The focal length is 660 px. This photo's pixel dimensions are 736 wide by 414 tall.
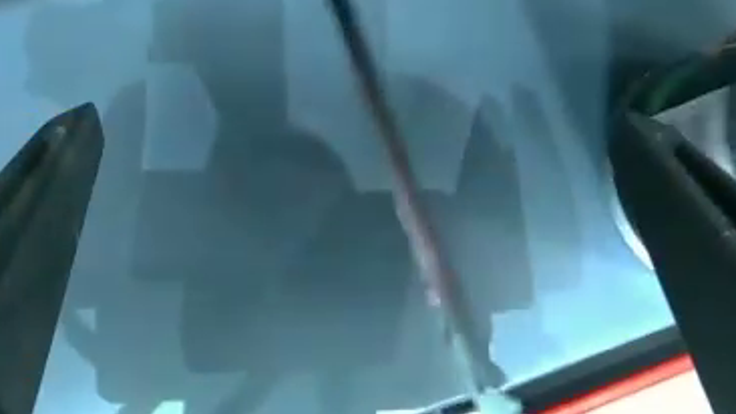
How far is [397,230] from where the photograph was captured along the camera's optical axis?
0.181m

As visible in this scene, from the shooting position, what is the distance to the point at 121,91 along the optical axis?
0.175 metres

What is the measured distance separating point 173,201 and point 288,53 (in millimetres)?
53

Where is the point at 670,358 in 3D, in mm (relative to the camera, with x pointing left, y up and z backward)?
(-80, -40, -187)

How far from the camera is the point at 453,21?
0.193 meters

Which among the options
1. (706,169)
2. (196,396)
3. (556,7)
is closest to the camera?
(706,169)

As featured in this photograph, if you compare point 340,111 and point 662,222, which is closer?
point 662,222

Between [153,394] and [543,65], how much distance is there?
14.0 centimetres

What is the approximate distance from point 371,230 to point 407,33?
0.192 feet

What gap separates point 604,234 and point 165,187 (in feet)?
0.395

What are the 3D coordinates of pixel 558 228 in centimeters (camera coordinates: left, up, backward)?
(-5.2, -0.6, -18.8)

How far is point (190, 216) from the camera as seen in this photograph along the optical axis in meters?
0.173

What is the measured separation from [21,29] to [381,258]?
11.8 centimetres

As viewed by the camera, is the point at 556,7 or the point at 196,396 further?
the point at 556,7

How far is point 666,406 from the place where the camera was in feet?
0.617

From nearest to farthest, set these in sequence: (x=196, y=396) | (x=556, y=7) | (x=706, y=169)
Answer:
(x=706, y=169)
(x=196, y=396)
(x=556, y=7)

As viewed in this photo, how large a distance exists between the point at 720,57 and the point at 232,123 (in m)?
0.119

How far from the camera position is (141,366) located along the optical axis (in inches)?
6.50

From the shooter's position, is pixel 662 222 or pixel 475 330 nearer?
pixel 662 222

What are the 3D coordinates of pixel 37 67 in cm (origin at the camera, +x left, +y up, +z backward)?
(9.1, 3.8, -17.2)

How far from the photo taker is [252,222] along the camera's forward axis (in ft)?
0.575

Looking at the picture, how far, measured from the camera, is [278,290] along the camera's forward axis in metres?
0.174

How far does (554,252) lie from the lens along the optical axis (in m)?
0.186
